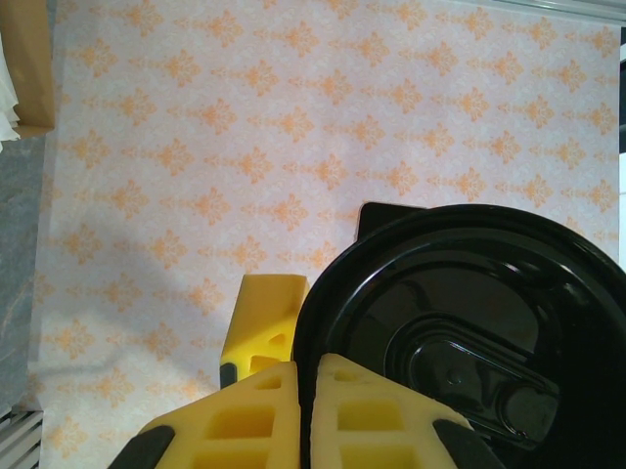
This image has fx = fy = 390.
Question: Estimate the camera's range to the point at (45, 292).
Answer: About 560mm.

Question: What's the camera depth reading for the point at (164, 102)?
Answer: About 592mm.

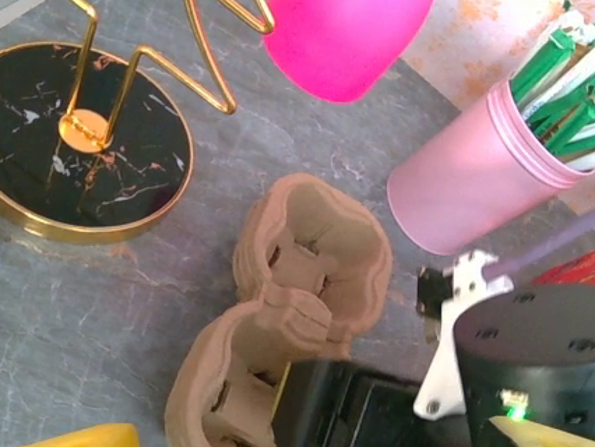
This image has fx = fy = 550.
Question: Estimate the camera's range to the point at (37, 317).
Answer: About 329mm.

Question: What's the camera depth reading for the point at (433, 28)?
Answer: About 658mm.

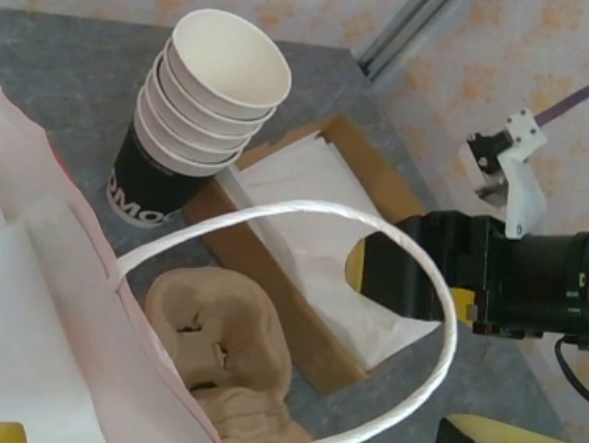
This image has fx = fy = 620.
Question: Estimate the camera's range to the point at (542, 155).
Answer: About 755mm.

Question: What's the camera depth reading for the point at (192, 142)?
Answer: About 423mm.

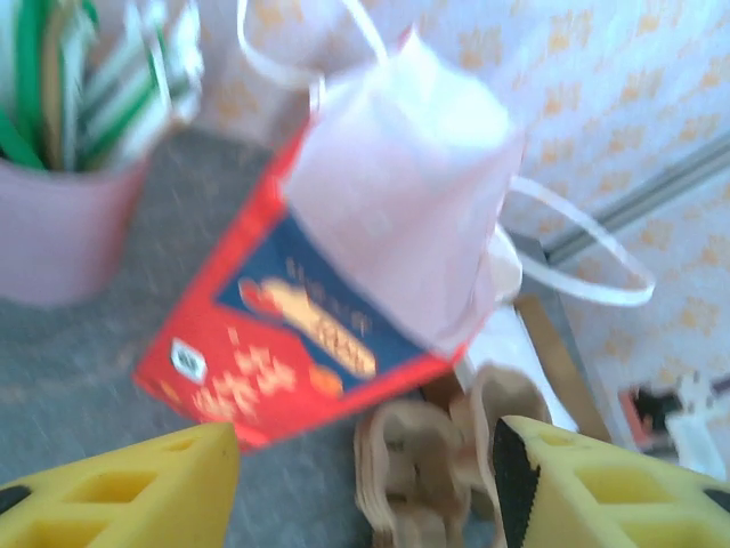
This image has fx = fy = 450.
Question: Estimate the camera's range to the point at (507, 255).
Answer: About 402mm.

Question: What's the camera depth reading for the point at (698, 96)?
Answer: About 568mm.

